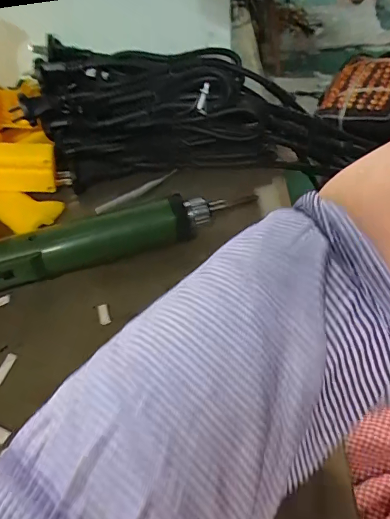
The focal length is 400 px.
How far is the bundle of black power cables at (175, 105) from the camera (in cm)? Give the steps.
Edges: (24, 118), (369, 141)
Physical size ~ 36.1 cm
Size in the image = sqrt((369 - 24)**2 + (141 - 118)**2) = 346 px
Distance = focal length * physical size / size in the image = 400 * 36.1 / 346 = 41.7 cm
